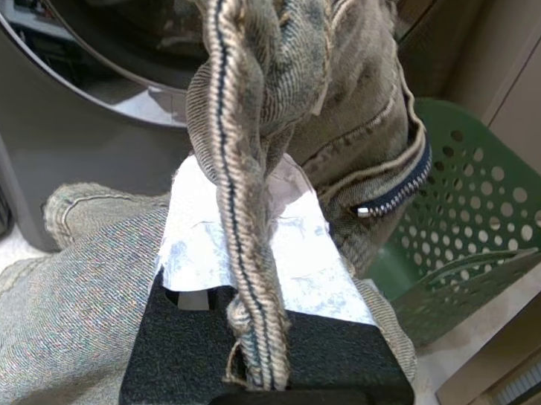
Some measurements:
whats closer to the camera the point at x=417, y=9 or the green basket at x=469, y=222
the point at x=417, y=9
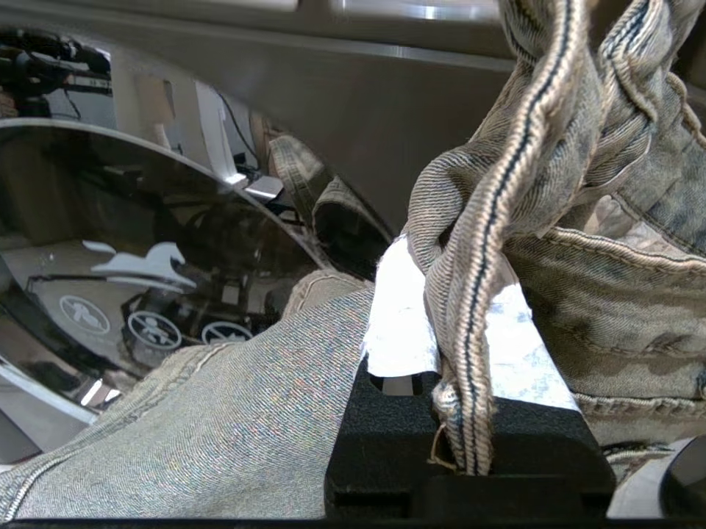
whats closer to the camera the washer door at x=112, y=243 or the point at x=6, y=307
the washer door at x=112, y=243
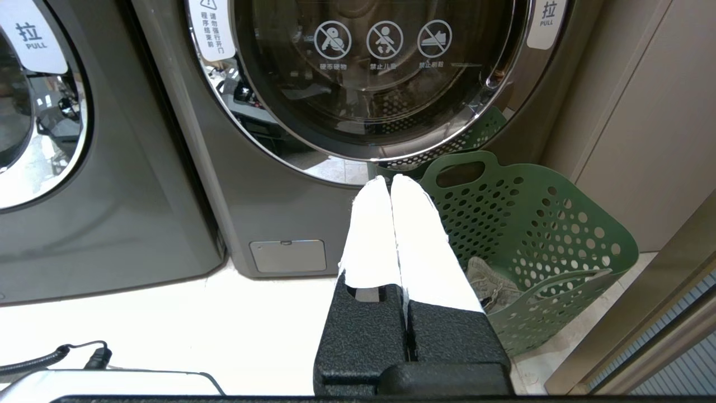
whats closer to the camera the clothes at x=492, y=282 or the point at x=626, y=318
the point at x=626, y=318
